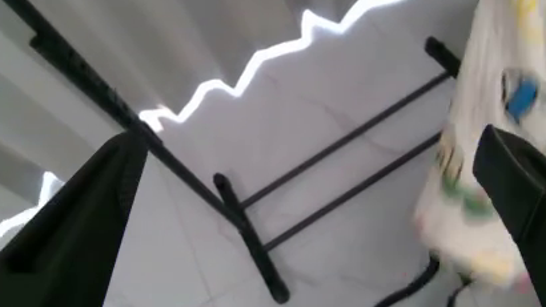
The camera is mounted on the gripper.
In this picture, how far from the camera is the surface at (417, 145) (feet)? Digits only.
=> 3.6
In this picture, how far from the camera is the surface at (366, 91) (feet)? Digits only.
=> 4.0
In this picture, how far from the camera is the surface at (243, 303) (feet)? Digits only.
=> 3.3
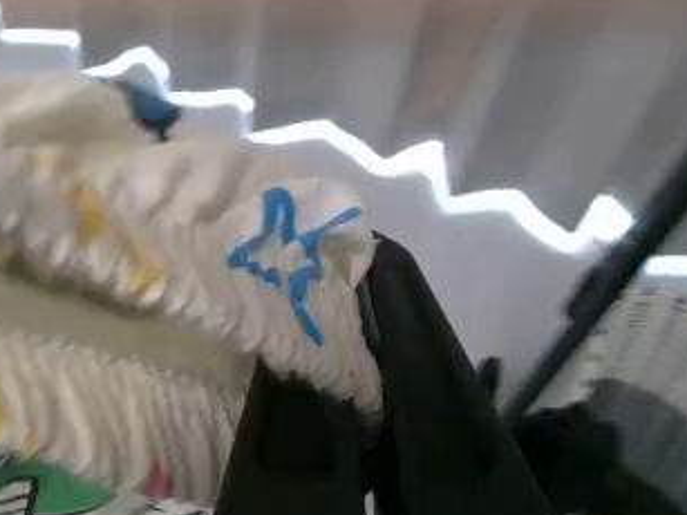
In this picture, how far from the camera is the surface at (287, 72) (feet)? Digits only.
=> 4.1
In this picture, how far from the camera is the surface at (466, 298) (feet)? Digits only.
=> 4.1
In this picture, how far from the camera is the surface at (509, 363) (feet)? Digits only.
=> 3.9
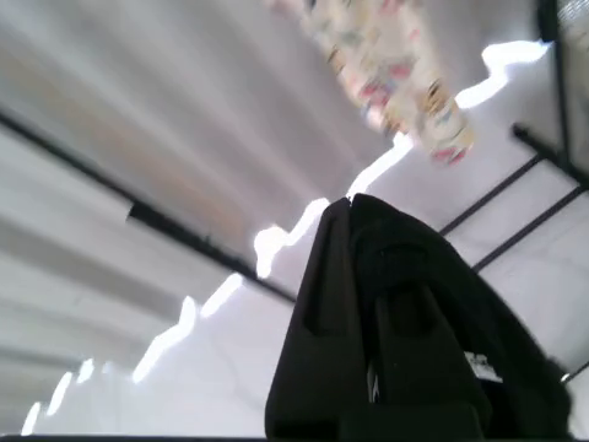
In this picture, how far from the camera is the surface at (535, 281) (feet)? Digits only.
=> 3.1
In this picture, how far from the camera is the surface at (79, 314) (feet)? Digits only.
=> 4.9
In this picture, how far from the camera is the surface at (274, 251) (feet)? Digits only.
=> 4.5
